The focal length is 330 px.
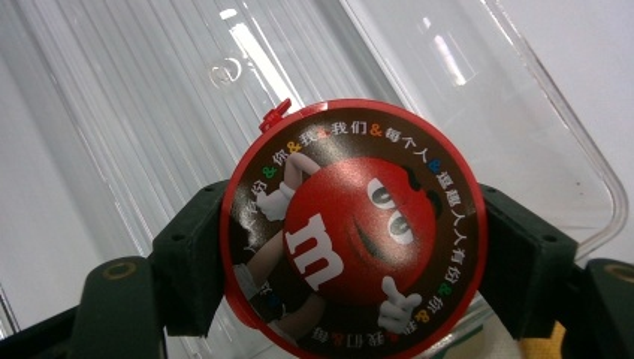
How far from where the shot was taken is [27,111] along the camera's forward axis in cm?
15.7

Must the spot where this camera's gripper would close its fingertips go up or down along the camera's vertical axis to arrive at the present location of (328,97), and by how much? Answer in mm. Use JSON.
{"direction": "up", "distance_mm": 48}

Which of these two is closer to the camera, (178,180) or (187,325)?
(187,325)

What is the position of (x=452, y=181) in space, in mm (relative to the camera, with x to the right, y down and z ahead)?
(29, 1, 69)

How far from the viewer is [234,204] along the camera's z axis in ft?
0.23

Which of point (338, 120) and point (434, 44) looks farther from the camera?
point (434, 44)

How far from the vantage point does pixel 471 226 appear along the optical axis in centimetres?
6.9

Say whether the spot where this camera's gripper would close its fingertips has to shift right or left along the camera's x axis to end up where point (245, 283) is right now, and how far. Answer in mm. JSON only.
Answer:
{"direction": "left", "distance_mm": 24}

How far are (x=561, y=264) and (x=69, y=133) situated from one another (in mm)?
196

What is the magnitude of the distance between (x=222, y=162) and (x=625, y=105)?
0.722 ft

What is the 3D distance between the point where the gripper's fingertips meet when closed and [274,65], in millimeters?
92

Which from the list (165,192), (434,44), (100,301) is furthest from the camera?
(434,44)

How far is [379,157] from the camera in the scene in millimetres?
68

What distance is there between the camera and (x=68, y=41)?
163mm

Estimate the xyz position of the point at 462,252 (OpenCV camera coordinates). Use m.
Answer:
(0.031, 0.015, 0.068)

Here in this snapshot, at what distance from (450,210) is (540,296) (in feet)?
0.08

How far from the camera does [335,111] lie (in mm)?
70

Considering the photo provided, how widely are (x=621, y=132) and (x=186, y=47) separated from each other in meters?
0.24

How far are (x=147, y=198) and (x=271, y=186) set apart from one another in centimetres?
11.2

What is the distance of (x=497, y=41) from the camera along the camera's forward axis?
17.9 centimetres

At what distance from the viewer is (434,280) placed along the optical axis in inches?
2.65

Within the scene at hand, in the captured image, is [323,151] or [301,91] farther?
[301,91]

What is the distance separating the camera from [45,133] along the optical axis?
15.6 centimetres

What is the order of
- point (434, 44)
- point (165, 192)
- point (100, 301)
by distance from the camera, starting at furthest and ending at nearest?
point (434, 44), point (165, 192), point (100, 301)

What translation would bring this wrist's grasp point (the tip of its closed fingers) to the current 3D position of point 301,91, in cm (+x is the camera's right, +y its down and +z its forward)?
(-1.7, -5.1, 5.5)

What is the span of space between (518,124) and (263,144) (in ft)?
0.52

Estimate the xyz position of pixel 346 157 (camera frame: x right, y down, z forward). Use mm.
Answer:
(6, -4, 68)
